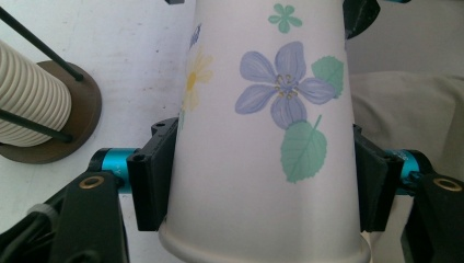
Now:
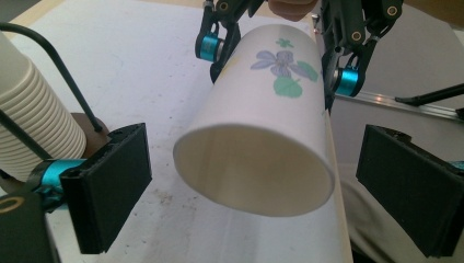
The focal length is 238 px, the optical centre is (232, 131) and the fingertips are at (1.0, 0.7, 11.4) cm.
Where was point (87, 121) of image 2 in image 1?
[60, 70]
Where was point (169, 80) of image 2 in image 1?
[146, 3]
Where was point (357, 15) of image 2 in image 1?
out of view
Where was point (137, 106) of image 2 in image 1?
[116, 42]
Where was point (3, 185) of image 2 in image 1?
[3, 153]
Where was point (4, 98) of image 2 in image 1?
out of view
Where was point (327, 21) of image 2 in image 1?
out of view
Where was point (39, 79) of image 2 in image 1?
out of view
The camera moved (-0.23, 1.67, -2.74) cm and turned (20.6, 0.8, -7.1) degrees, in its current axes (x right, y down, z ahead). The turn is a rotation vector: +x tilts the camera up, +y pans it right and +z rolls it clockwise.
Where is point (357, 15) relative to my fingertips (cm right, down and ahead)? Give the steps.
Match in image 1: out of view, so can't triangulate
Estimated depth ≈ 13.0 cm
Right of the camera = (x - centre x) · depth / focal length = (357 - 232) · 13.0 / 238 = 6.8 cm
Down from the camera = (y - centre y) · depth / focal length = (15 - 131) · 13.0 / 238 = -6.3 cm
From the fingertips = (right, down, depth) - fingertips = (6.8, -6.3, 13.0) - (1.0, 0.7, 11.4) = (5.8, -7.0, 1.6) cm
If I closed now, would that point be between the fingertips? no
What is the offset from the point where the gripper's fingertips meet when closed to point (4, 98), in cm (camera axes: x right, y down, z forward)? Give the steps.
Match in image 1: out of view, so can't triangulate
Estimated depth ≈ 16.4 cm
Right of the camera = (x - centre x) · depth / focal length = (4 - 232) · 16.4 / 238 = -15.7 cm
Down from the camera = (y - centre y) · depth / focal length = (98 - 131) · 16.4 / 238 = -2.3 cm
From the fingertips = (right, down, depth) - fingertips = (-15.7, -2.3, 16.4) - (1.0, 0.7, 11.4) = (-16.7, -3.0, 5.0) cm
If I closed now, would that point be between the fingertips? no
